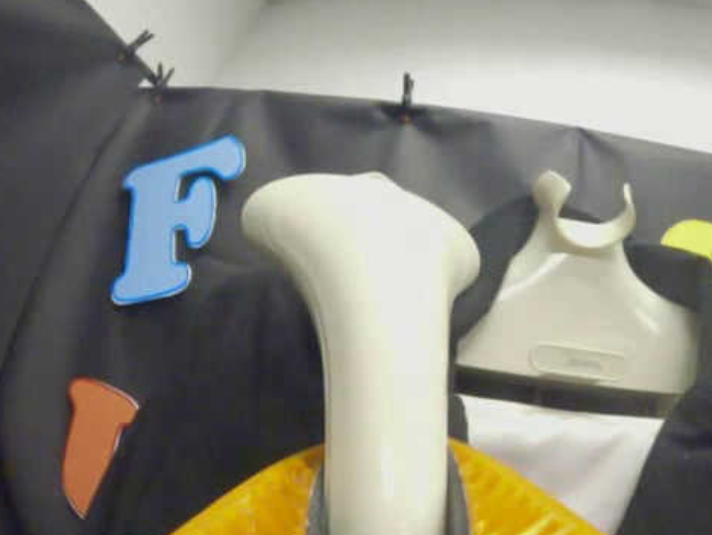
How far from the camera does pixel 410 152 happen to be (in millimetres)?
875

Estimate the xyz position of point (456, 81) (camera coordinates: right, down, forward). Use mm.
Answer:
(292, -639, 1370)

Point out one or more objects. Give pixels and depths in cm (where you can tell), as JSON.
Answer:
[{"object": "white inner panel", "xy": [568, 461], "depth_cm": 16.9}, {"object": "cream hanger", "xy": [579, 303]}, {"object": "garment steamer", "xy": [377, 377], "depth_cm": 11.8}]

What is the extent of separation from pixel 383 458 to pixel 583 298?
0.154 m

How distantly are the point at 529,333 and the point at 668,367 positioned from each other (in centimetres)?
7.2

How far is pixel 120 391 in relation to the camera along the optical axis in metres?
0.720

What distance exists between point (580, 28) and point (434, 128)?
38.52 inches

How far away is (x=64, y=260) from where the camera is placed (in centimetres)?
78.0

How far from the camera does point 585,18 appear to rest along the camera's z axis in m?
1.378

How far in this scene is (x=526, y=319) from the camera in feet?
0.711

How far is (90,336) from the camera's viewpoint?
764mm

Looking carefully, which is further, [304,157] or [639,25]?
[639,25]

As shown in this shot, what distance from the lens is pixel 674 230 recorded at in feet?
2.240

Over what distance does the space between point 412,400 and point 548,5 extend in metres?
1.881

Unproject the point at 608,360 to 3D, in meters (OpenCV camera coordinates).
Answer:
(0.113, 0.049, 0.200)

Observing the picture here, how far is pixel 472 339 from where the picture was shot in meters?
0.215

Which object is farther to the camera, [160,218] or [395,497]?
[160,218]

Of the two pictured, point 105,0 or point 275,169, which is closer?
point 275,169
